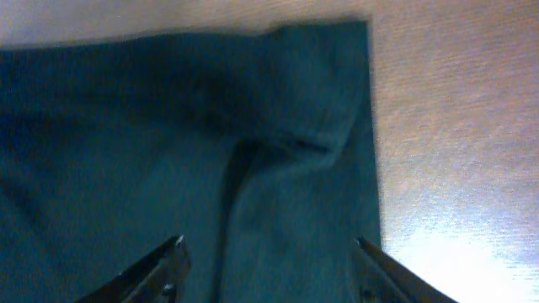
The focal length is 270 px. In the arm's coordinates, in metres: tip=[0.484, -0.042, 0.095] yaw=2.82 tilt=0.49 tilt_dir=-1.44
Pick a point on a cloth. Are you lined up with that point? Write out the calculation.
Cloth: pixel (191, 135)
Going straight down, the gripper lands at: (300, 200)
Offset right in the image ≈ -0.086 m
Offset up in the image ≈ 0.048 m
Image right, in the arm's axes = (cos(yaw), sin(yaw)) = (cos(2.82), sin(2.82)) = (-0.949, 0.316)
Image up, in the arm's axes = (-sin(yaw), cos(yaw)) = (-0.316, -0.949)
Move = offset right × image right + offset up × image up = -0.086 × (-0.949, 0.316) + 0.048 × (-0.316, -0.949) = (0.066, -0.073) m
Target = tip + move = (0.484, -0.042) + (0.066, -0.073) = (0.550, -0.115) m
Length of the move = √(0.066² + (-0.073)²) = 0.098 m
Lined up (within 0.02 m)? 0.098 ≥ 0.02, so no
